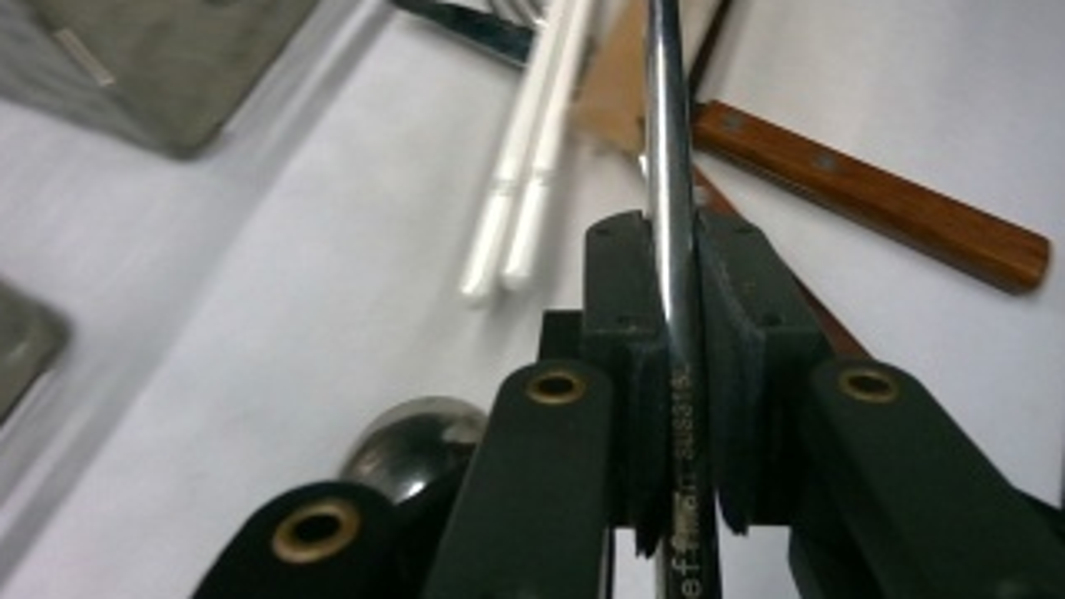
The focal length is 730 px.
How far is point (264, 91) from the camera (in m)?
0.23
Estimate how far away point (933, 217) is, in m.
0.19
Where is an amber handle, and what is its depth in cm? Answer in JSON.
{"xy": [1000, 251], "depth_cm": 18.1}
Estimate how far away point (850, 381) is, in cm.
7.3
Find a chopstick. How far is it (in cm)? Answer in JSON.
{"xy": [524, 174], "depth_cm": 19.0}
